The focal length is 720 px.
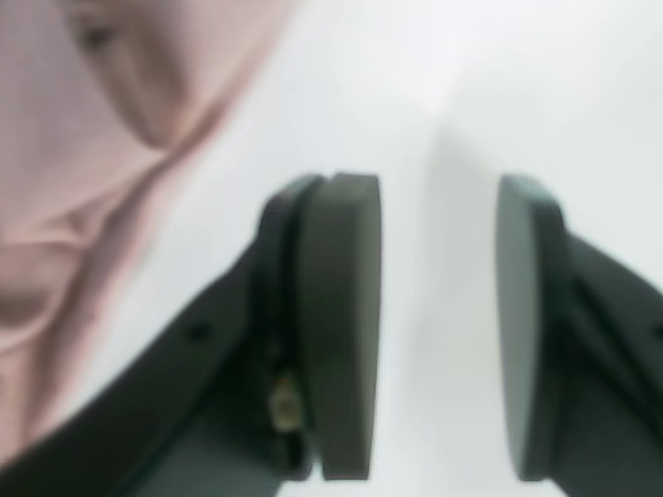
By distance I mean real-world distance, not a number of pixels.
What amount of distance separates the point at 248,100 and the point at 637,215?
0.318 feet

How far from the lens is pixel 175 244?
188 millimetres

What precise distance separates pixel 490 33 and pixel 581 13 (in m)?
0.020

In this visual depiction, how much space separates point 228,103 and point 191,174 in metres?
0.020

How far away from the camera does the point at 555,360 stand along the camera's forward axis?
84 millimetres

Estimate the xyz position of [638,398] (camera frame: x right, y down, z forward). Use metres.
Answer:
(0.031, 0.015, 0.069)

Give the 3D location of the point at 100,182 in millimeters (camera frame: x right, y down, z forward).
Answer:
(-58, -17, 197)

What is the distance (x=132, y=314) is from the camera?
0.192m

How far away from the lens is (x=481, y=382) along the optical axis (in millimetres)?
149

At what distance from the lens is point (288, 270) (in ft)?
0.298

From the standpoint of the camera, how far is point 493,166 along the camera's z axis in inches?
6.00

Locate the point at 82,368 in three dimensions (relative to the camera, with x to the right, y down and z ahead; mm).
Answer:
(-63, 31, 197)

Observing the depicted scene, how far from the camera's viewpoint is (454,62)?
6.27 inches

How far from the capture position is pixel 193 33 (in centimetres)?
18.8

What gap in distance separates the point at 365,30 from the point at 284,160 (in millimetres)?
36

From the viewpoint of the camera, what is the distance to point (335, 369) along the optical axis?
8.8 centimetres

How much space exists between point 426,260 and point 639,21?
0.067 m
